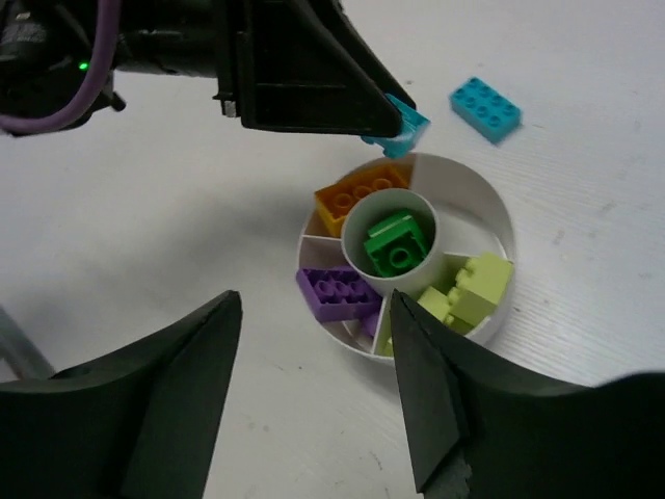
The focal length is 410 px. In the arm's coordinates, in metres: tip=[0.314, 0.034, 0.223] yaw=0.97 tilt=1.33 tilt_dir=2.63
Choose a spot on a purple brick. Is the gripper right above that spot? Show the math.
Purple brick: pixel (336, 293)
Where the gripper would land: (388, 358)
Error right in the image ≈ -0.034 m
Error up in the image ≈ 0.044 m
Image right, in the arm's axes = (cos(yaw), sin(yaw)) = (cos(0.97), sin(0.97)) = (0.565, 0.825)
Image up, in the arm's axes = (-sin(yaw), cos(yaw)) = (-0.825, 0.565)
Move = error right × image right + error up × image up = -0.034 × (0.565, 0.825) + 0.044 × (-0.825, 0.565) = (-0.056, -0.003) m
Target = tip + move = (0.314, 0.034) + (-0.056, -0.003) = (0.258, 0.031) m
Length of the move = √((-0.056)² + (-0.003)²) = 0.056 m
Lined up (within 0.02 m)? 0.056 ≥ 0.02, so no
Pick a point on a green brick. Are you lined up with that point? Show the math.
Green brick: pixel (483, 280)
Where the gripper would land: (388, 358)
Error right in the image ≈ 0.061 m
Error up in the image ≈ 0.037 m
Image right, in the arm's axes = (cos(yaw), sin(yaw)) = (cos(0.97), sin(0.97)) = (0.565, 0.825)
Image up, in the arm's axes = (-sin(yaw), cos(yaw)) = (-0.825, 0.565)
Move = error right × image right + error up × image up = 0.061 × (0.565, 0.825) + 0.037 × (-0.825, 0.565) = (0.004, 0.071) m
Target = tip + move = (0.314, 0.034) + (0.004, 0.071) = (0.318, 0.105) m
Length of the move = √(0.004² + 0.071²) = 0.071 m
Lined up (within 0.02 m)? 0.071 ≥ 0.02, so no
